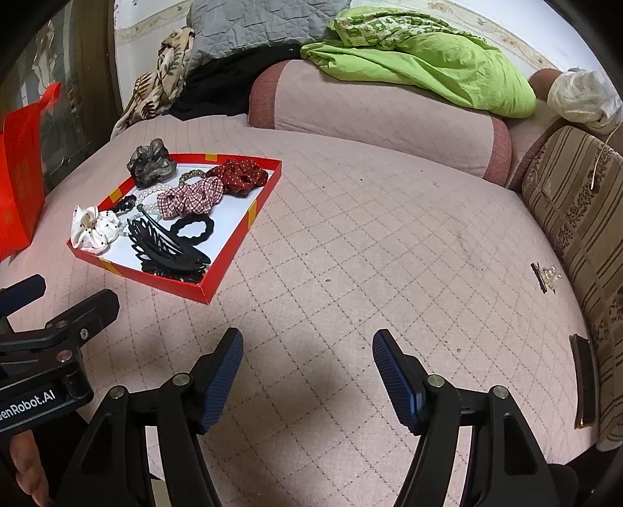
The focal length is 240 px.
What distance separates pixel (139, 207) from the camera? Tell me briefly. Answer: Looks like 0.285 m.
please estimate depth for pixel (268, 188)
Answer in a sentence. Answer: I'd estimate 0.329 m.
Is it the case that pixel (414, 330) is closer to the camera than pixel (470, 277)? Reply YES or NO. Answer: YES
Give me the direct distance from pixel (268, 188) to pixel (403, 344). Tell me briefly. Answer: approx 0.267 m
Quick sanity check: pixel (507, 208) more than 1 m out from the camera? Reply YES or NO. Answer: NO
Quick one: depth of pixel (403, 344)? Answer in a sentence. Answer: I'd say 0.205 m.
